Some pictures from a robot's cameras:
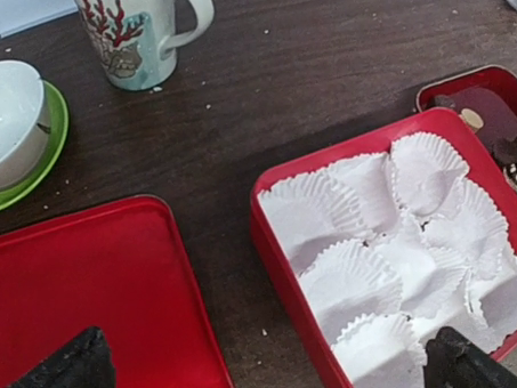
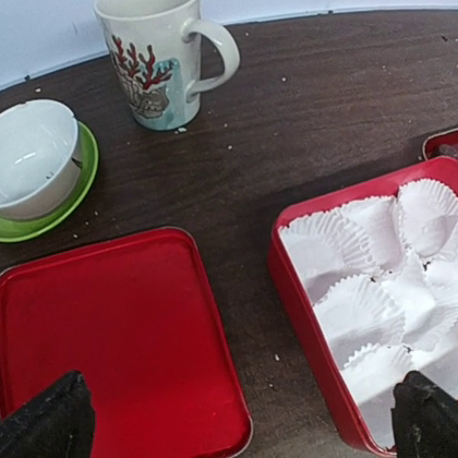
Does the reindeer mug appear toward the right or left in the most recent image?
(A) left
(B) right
A
